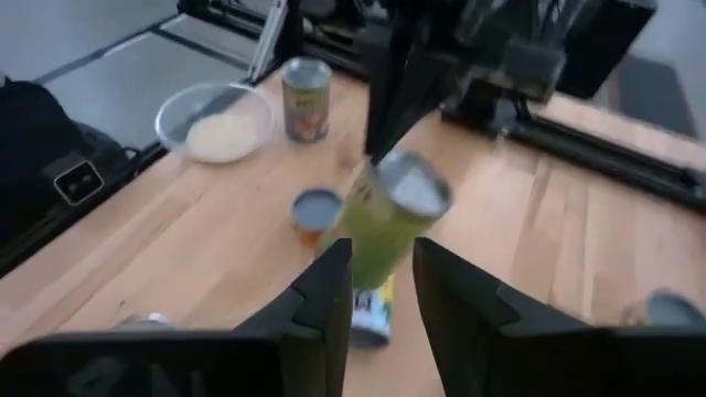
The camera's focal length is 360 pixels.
Find the depth of the point at (620,313).
Answer: About 0.398 m.
Which sits closer to the camera, the point at (205,103) or the point at (638,77), in this frame?
Answer: The point at (205,103).
How much depth separates the point at (562,346) from the point at (159,35)?
Answer: About 2.122 m.
Tell me the distance between the camera and the point at (629,378).
Answer: About 0.035 m.
How far off is the point at (186,83) from whoever took this picture?
Answer: About 1.902 m.
